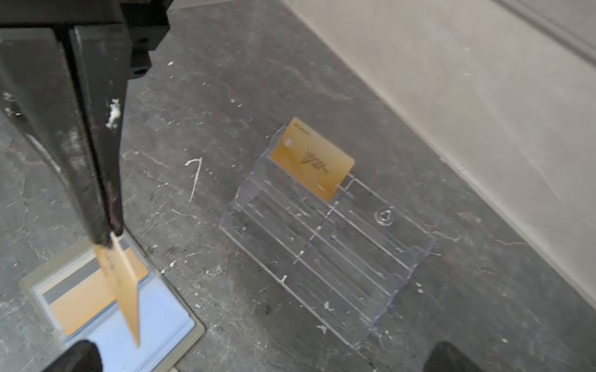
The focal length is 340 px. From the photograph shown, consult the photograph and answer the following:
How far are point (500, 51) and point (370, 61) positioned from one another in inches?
8.98

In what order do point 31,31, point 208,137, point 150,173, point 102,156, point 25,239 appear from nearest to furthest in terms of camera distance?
point 31,31
point 102,156
point 25,239
point 150,173
point 208,137

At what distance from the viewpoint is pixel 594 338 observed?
482 millimetres

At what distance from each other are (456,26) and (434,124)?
152 mm

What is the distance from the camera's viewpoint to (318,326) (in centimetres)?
38.3

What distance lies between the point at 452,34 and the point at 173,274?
518 mm

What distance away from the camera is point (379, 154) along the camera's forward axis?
0.563 meters

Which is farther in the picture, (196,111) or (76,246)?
(196,111)

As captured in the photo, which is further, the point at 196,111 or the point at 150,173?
the point at 196,111

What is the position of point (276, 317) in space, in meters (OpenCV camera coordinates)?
(-0.026, 0.132, 0.375)

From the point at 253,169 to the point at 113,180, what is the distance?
1.138 ft

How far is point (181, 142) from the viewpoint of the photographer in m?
0.465

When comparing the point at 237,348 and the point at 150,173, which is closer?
the point at 237,348

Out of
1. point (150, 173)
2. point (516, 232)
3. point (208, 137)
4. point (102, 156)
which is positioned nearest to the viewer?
point (102, 156)

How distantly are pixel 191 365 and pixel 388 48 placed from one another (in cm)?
56.7

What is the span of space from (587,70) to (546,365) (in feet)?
1.097

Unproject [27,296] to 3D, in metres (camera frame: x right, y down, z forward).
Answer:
(-0.265, 0.100, 0.313)

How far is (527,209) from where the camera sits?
1.789 feet

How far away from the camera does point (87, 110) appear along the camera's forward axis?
11.4 cm

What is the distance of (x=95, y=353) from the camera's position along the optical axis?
0.092 m

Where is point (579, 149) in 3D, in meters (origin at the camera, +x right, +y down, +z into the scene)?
(0.364, -0.046, 0.471)

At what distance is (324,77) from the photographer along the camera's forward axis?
0.638m

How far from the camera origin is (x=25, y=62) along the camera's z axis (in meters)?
0.099
